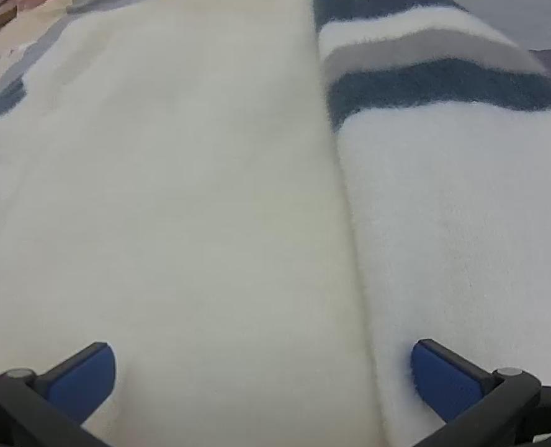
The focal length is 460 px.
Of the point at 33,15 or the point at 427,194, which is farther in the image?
the point at 33,15

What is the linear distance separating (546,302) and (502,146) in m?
0.076

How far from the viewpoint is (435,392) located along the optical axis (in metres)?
0.111

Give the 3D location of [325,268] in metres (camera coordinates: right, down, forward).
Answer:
(0.020, 0.018, 0.181)

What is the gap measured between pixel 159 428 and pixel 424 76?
200mm

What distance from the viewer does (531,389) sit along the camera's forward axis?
77 mm

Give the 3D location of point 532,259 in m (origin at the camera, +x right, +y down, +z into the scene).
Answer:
(0.095, 0.013, 0.151)

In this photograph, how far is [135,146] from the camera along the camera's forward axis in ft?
0.880

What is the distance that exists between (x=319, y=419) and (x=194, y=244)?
99mm

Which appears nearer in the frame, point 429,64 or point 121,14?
point 429,64

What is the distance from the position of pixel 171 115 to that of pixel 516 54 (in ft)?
0.709

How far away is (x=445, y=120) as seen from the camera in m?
0.195

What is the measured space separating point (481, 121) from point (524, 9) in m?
0.243

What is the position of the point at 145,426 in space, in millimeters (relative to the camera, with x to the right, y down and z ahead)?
(-49, 76, 156)

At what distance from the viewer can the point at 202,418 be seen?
0.507 ft

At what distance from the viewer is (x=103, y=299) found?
0.651ft

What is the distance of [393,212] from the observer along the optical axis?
17.0 centimetres

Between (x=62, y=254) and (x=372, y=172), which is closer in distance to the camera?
(x=372, y=172)

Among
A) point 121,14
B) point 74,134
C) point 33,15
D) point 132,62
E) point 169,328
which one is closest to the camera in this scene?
point 169,328

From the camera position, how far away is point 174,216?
22.2cm

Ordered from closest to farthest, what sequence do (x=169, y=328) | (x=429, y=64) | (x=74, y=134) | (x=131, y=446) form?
(x=131, y=446) < (x=169, y=328) < (x=429, y=64) < (x=74, y=134)

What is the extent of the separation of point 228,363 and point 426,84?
0.159 meters

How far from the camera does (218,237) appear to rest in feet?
0.678
